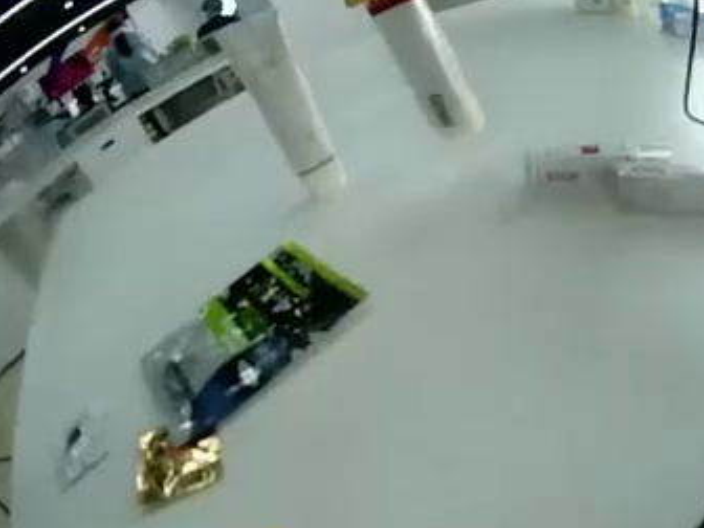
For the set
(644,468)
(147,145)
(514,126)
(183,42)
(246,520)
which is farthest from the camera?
(183,42)

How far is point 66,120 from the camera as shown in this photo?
366.1cm

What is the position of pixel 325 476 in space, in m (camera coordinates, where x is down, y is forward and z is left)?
(0.104, 0.200, 0.013)

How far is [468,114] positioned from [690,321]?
213 mm

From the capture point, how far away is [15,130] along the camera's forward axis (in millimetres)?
3689

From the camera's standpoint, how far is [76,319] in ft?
1.443

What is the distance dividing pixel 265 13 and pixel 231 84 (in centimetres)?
287.2

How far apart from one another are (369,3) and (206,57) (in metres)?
3.577

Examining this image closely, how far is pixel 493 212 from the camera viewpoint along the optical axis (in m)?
0.317

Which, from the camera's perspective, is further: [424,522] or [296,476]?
[296,476]

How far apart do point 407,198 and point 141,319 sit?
26.1 centimetres

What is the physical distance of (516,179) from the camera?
34.2cm

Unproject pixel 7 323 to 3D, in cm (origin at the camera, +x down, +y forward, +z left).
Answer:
(25.5, 204.4, 204.8)

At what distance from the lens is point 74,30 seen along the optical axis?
3.611m

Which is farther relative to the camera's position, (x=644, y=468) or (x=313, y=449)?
(x=313, y=449)

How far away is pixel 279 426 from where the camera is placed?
23.3 cm

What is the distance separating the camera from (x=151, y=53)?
3.412m

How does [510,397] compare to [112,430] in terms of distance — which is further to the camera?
[112,430]

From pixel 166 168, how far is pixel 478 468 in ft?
2.473

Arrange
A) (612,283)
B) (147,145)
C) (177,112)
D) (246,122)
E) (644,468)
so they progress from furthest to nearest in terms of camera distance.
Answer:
(177,112) → (147,145) → (246,122) → (612,283) → (644,468)

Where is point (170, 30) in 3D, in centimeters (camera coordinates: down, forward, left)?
(-254.6, 394.8, 185.4)

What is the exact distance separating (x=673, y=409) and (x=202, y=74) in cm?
262.1

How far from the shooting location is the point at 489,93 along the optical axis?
20.14 inches
